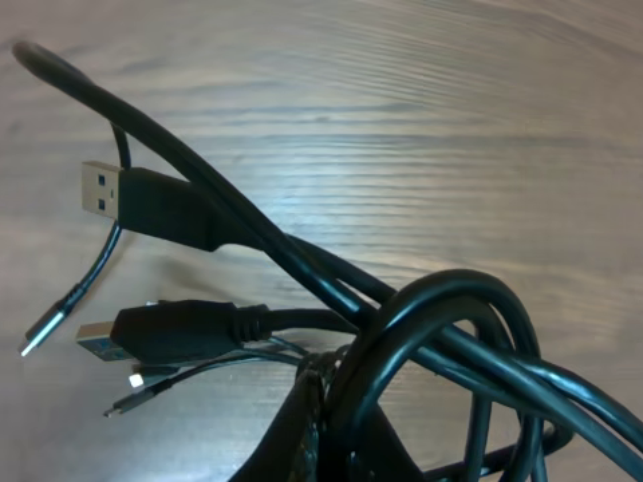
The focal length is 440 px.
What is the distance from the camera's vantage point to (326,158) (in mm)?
328

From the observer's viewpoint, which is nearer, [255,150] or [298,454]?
[298,454]

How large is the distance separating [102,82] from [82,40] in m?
0.029

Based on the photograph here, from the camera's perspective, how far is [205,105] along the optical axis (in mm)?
309

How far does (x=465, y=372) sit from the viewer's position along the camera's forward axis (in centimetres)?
8.2

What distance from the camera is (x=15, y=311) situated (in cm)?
28.2

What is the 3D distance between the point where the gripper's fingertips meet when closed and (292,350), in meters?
0.231

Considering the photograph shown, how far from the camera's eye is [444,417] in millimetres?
349

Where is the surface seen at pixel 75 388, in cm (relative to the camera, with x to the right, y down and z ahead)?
(-16.1, 9.7, 29.0)

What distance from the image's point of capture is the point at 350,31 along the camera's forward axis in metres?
0.333

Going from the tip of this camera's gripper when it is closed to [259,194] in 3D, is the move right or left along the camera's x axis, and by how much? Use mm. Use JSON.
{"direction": "left", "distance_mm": 47}

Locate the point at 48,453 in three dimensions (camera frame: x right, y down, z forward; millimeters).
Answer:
(-176, 137, 286)

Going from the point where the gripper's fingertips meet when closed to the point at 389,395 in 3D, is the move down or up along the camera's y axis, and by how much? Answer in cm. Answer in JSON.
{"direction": "down", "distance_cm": 8.7}

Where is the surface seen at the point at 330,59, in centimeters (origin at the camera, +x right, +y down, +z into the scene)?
(0.7, -13.7, 32.9)

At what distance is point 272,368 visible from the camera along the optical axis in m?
0.319

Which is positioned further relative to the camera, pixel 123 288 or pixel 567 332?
pixel 567 332

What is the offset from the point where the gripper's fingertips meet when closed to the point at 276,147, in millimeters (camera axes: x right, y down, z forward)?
(-35, -102, 225)

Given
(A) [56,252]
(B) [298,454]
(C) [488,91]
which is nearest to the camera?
(B) [298,454]

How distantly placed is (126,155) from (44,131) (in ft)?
0.170

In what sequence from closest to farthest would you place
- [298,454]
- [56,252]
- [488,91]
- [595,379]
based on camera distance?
[298,454], [56,252], [488,91], [595,379]

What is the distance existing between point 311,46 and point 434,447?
1.081ft

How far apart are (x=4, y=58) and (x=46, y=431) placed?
0.240 m

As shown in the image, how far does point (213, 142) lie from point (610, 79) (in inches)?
14.20

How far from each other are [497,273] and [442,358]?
30.8 cm

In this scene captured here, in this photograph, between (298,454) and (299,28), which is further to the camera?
(299,28)

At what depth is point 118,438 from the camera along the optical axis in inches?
11.63

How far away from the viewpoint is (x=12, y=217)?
0.282 meters
